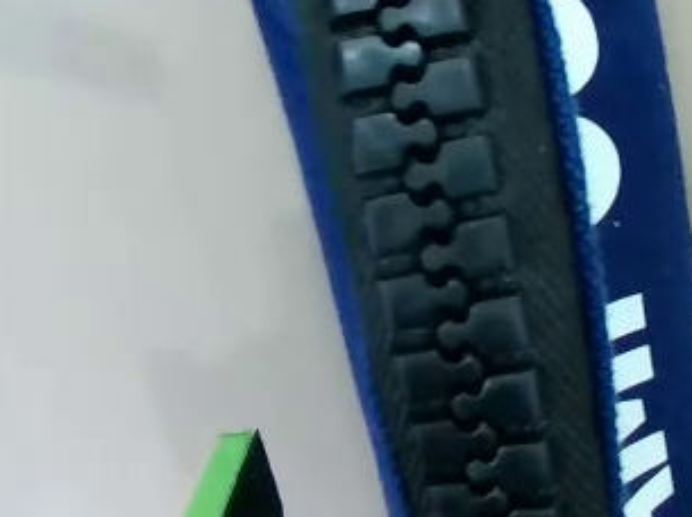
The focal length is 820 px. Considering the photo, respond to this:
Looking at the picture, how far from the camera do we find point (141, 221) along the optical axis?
0.194 meters

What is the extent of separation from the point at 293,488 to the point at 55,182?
99 millimetres

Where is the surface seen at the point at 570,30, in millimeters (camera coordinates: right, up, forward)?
(40, 41, 140)

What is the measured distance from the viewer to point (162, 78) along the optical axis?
0.181 meters

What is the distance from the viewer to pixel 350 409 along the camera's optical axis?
19.8 cm

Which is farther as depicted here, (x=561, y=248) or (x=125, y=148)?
(x=125, y=148)

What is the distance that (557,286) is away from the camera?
81 mm

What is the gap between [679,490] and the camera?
16.5 cm

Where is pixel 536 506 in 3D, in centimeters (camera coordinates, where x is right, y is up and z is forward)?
(2.0, -2.7, 8.6)

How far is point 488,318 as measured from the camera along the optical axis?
0.082 m

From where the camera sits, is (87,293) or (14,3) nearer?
(14,3)

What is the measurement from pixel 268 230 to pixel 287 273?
0.011m

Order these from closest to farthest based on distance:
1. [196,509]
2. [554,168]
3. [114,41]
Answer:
[554,168] < [196,509] < [114,41]

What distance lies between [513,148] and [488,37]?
1.1 centimetres

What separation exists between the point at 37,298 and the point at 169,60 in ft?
0.250

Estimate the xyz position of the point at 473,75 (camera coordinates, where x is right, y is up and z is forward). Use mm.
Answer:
(12, 18, 79)

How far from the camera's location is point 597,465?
86 mm

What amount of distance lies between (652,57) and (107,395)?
0.524ft

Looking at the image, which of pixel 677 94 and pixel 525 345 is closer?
pixel 525 345

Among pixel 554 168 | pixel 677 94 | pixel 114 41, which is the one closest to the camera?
pixel 554 168

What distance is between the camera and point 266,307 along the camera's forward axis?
19.4 centimetres

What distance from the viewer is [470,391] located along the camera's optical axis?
0.276 feet
